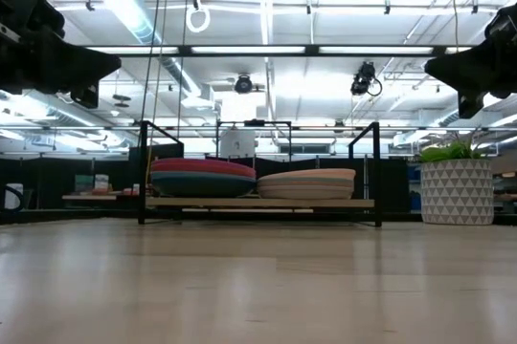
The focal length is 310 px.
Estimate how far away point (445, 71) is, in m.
0.389
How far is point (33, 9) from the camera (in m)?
0.368
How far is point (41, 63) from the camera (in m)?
0.342
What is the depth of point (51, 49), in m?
0.356
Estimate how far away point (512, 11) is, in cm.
38.2
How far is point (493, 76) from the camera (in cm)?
36.1
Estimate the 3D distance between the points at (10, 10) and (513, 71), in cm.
54.5
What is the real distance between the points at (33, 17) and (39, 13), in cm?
1.1
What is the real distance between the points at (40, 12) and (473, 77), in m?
0.530
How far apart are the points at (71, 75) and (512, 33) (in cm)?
53.6
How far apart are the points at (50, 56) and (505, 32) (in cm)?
55.1
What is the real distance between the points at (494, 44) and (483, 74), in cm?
3.5
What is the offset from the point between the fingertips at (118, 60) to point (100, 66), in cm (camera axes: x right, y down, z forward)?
-1.6, 1.1, -1.2
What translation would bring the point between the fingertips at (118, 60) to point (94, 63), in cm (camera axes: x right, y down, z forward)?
-2.1, 0.8, -1.4
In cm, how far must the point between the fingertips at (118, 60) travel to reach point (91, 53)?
2.9
